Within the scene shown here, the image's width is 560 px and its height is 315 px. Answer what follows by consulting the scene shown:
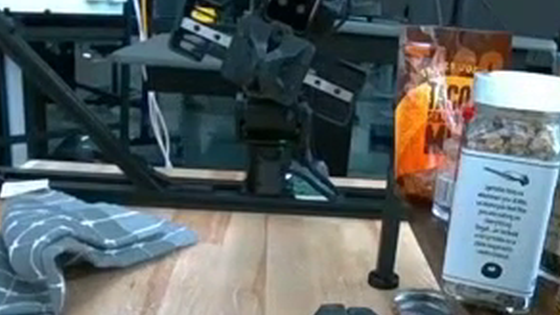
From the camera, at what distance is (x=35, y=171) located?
81.1 centimetres

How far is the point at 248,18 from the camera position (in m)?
0.58

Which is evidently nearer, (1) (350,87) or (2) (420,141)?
(2) (420,141)

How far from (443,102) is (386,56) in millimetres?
683

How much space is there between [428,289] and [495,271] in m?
0.30

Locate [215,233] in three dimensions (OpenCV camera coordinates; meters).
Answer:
(-0.071, 0.085, 0.685)

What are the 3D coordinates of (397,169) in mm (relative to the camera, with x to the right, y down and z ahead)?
(88, 10, 466)

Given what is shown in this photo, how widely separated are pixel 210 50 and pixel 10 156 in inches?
14.40

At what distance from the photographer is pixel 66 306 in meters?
0.50

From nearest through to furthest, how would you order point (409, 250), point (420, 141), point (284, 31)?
point (420, 141)
point (284, 31)
point (409, 250)

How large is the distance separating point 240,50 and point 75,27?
8.964 ft

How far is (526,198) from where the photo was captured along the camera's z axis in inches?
10.66

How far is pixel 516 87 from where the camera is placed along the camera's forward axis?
0.27 meters

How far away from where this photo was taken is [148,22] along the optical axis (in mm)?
3217

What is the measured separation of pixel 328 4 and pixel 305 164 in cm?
24.4

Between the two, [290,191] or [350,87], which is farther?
[290,191]

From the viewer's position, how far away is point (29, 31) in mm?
2947

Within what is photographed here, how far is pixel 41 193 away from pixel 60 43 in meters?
2.65

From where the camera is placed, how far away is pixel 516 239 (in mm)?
276

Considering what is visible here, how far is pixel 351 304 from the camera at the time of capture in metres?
0.54

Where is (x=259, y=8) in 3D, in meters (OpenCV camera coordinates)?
(-0.019, -0.142, 0.620)

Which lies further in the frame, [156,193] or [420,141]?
[156,193]

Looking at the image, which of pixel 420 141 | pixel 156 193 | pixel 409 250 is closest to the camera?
pixel 420 141
